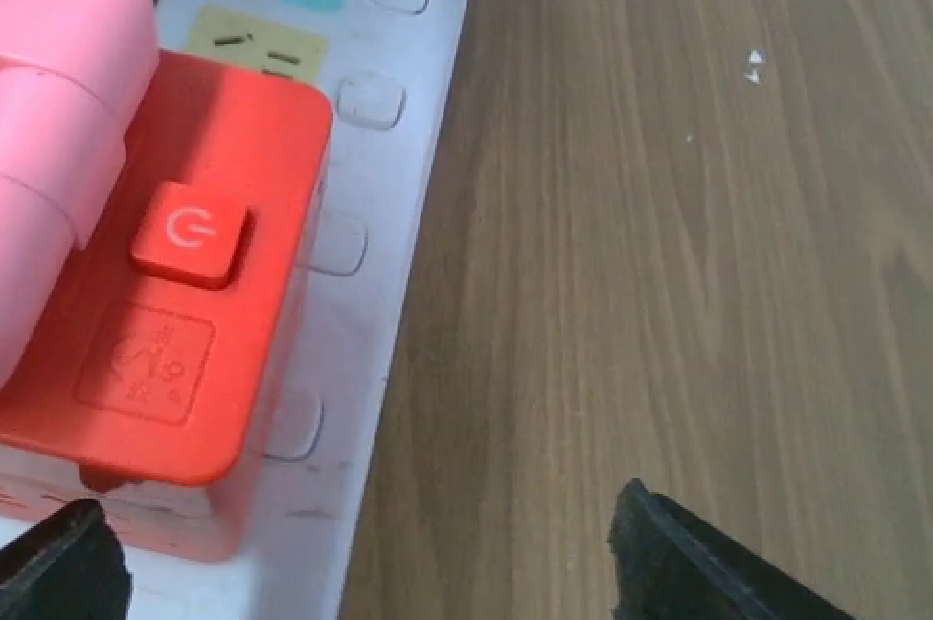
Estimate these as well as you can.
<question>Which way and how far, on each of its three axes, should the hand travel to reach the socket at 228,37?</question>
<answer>left: 1 inch, up: 2 inches, forward: 5 inches</answer>
